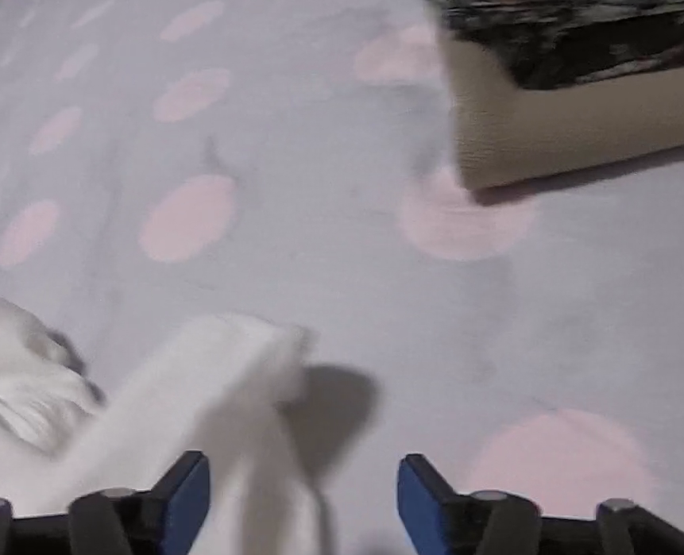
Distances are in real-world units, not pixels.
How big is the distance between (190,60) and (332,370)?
0.36 meters

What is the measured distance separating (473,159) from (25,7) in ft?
3.51

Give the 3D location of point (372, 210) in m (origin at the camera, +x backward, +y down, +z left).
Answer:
(-0.312, -0.036, -0.016)

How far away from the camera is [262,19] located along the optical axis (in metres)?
0.49

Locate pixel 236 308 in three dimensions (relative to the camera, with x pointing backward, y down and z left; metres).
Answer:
(-0.309, 0.016, 0.056)

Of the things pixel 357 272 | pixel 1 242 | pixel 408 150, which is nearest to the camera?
pixel 357 272

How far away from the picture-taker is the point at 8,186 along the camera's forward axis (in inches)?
20.06

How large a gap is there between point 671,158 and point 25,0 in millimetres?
1203

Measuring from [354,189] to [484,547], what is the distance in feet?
0.87

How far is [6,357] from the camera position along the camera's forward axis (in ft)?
1.03

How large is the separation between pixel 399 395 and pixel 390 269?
67 mm

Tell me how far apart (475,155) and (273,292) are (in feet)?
0.40

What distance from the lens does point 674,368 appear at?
20.6 centimetres

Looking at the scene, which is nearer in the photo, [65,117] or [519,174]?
[519,174]

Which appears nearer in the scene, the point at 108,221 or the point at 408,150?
the point at 408,150

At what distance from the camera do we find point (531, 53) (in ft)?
0.85

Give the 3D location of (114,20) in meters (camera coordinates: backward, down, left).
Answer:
(-0.660, -0.332, 0.282)

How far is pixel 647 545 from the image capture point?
0.07 meters

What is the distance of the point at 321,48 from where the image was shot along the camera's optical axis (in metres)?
0.42

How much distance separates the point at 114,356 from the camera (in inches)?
12.71

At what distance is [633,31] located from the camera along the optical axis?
238 mm

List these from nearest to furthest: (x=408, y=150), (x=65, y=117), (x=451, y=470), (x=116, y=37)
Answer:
1. (x=451, y=470)
2. (x=408, y=150)
3. (x=65, y=117)
4. (x=116, y=37)

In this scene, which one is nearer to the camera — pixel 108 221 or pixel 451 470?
pixel 451 470
